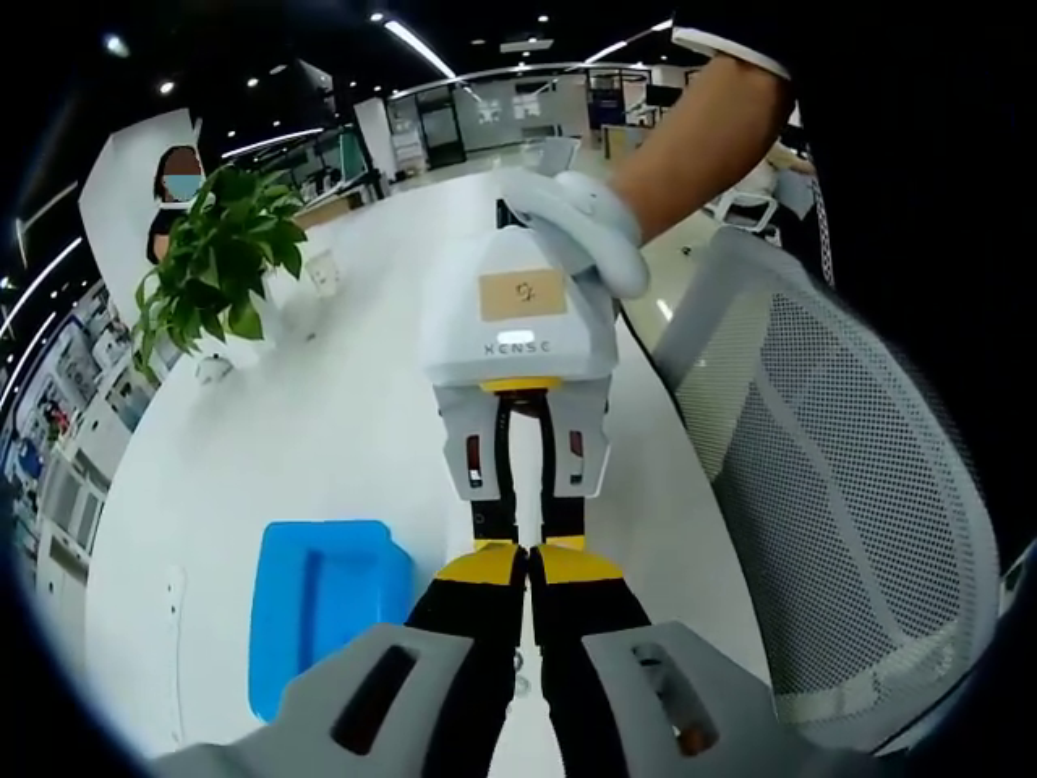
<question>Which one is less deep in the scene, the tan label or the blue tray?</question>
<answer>The closer one is the tan label.</answer>
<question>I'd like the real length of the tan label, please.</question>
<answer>My estimate is 2.5 centimeters.</answer>
